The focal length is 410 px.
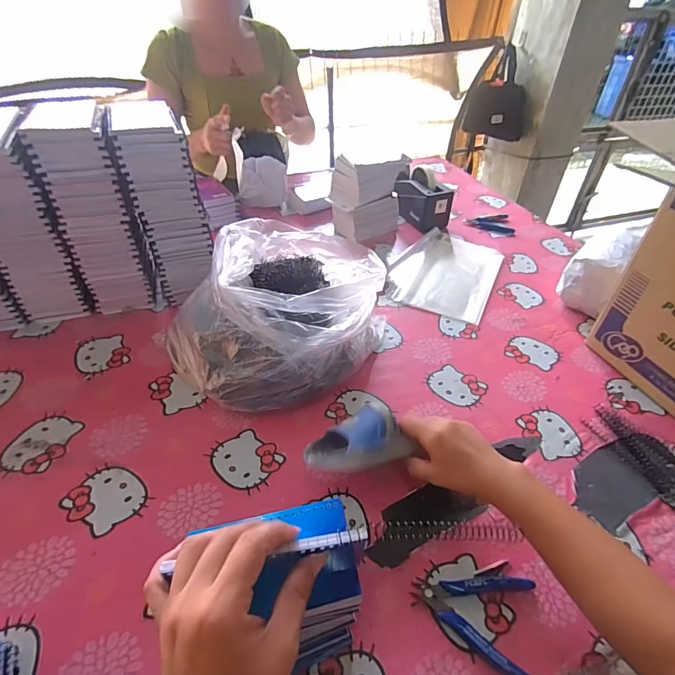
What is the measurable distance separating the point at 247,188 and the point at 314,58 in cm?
92.5

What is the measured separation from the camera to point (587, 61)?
1.65 m

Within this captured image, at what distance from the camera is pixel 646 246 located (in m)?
0.55

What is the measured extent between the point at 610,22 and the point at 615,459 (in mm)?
1900

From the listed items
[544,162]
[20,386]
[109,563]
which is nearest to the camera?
[109,563]

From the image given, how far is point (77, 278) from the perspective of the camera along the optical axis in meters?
0.68

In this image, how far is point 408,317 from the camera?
0.73 metres

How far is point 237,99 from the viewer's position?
1.19m

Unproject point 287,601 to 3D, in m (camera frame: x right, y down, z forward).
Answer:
(-0.029, 0.158, 0.244)

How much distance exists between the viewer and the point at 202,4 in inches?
42.02

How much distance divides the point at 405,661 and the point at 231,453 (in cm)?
29.3

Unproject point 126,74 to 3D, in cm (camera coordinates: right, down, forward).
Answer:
(-75.2, -94.3, 154.7)

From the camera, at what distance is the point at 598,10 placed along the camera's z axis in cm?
153.3

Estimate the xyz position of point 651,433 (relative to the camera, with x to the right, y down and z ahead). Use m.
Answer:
(0.441, 0.135, 0.542)

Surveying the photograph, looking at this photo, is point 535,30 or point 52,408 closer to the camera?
point 52,408

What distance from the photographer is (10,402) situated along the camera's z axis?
1.945ft

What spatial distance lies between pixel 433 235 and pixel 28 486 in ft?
2.78

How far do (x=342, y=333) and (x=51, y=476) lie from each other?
384 millimetres

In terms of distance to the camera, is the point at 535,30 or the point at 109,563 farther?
the point at 535,30

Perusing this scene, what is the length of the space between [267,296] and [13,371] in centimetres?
42.9

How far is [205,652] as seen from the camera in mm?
203

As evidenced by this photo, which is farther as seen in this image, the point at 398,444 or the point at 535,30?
the point at 535,30

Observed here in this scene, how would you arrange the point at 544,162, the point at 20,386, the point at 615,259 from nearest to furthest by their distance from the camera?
the point at 20,386 → the point at 615,259 → the point at 544,162
